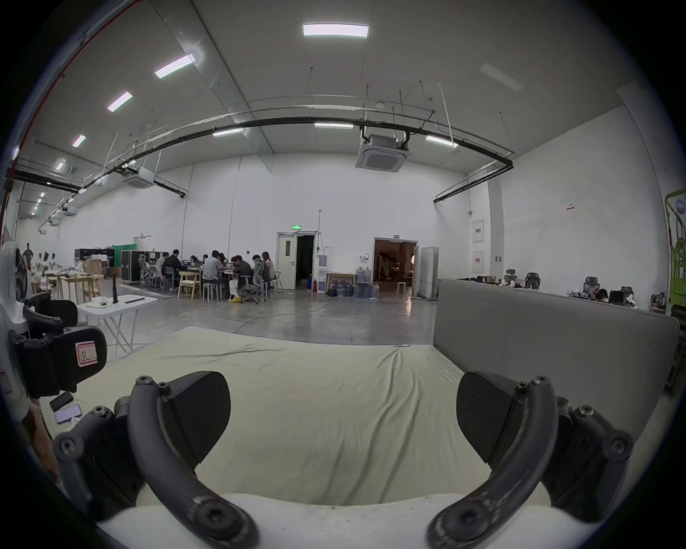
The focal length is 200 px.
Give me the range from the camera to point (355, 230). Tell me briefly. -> Along the camera's viewing axis, point (355, 230) is 23.5 ft out.
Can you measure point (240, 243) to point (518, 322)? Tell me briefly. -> Point (240, 243) and point (518, 322) sit about 26.2 ft from each other.
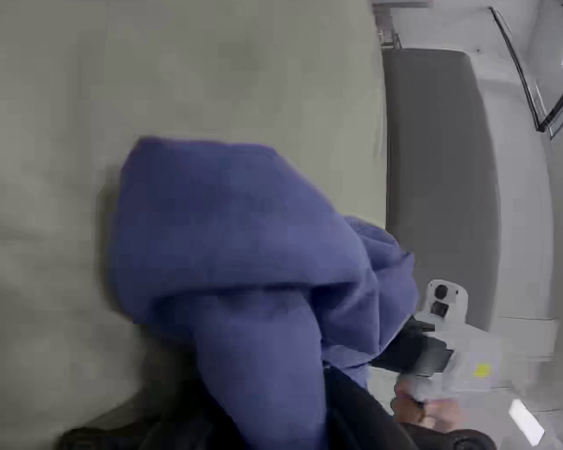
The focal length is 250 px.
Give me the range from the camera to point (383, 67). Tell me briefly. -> Along the camera's viewing axis, point (383, 67) is 3.5 ft out.
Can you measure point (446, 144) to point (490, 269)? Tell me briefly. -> Point (446, 144) and point (490, 269) sit about 1.8 ft from each other.
